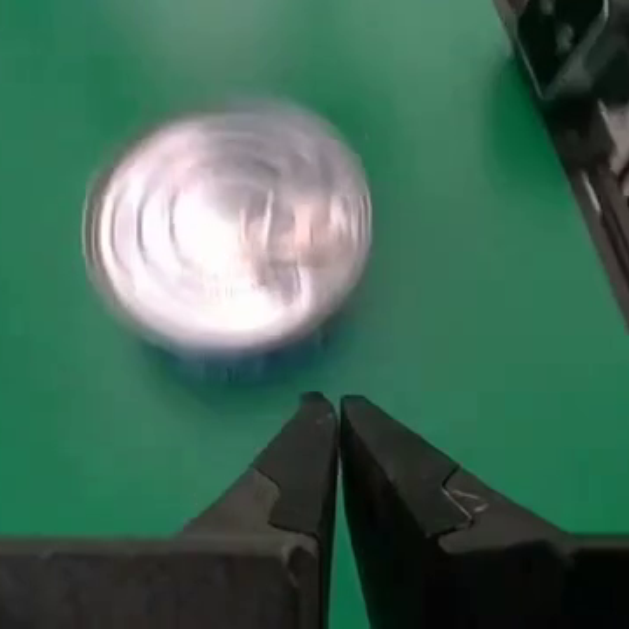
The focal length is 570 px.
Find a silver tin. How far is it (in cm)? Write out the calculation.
Location: (229, 210)
Edge pixels: (84, 233), (369, 233)
Span in pixels = 369 - 84 = 285 px
True span: about 8.3 cm
Distance = focal length * true span / span in pixels = 570 * 8.3 / 285 = 16.6 cm
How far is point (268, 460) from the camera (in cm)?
7.7
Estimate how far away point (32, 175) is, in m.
0.209
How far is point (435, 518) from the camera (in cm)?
6.2
